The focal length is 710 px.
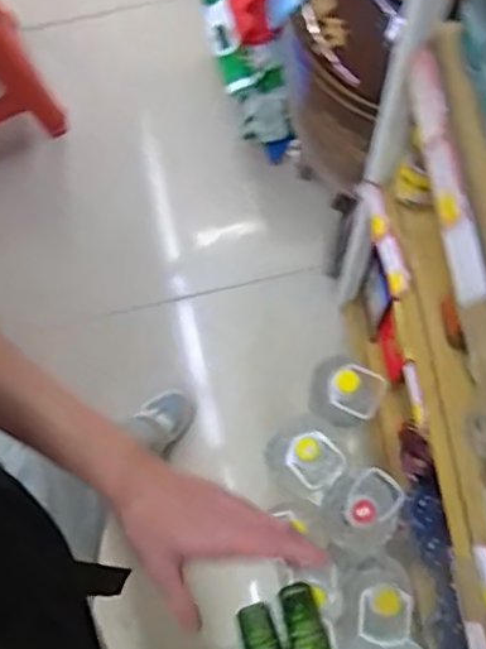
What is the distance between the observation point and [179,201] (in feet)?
6.495

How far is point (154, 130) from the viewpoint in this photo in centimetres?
200.0

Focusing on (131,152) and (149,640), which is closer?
(149,640)

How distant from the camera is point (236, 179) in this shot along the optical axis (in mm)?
1900

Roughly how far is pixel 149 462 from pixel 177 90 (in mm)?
1596

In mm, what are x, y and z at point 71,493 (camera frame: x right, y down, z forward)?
(-194, 191, 805)

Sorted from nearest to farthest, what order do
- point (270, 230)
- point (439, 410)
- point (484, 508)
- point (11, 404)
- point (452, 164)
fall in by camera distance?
point (11, 404), point (452, 164), point (484, 508), point (439, 410), point (270, 230)

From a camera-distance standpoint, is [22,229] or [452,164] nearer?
[452,164]

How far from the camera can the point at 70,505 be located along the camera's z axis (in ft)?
2.620

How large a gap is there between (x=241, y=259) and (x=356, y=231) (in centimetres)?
57.3

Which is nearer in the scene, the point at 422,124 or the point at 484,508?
the point at 422,124

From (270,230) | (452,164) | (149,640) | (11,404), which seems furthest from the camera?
(270,230)

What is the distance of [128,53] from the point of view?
199.6 cm

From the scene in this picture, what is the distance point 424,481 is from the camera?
1.313 m

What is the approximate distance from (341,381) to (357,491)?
0.871 ft

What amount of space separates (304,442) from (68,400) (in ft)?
2.510

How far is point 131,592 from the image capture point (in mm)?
1377

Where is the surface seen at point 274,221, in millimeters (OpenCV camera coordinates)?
(81, -257, 1828)

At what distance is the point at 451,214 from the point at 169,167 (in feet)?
4.494

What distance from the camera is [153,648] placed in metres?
1.322

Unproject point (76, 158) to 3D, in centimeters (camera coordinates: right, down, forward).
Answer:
(-43.3, -43.0, 194.8)

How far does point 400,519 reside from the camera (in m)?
1.407

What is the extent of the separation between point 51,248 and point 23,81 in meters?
0.396
